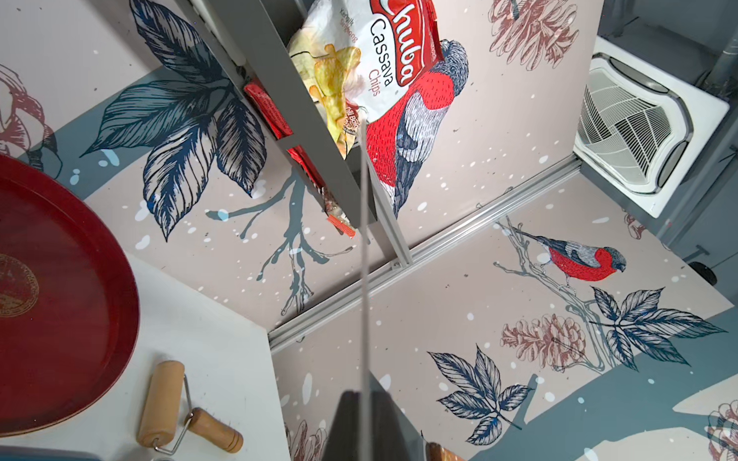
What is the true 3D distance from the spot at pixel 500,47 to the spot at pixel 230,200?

55.2 centimetres.

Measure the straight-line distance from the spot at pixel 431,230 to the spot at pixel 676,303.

53.0 centimetres.

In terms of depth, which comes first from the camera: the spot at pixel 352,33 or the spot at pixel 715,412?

The spot at pixel 352,33.

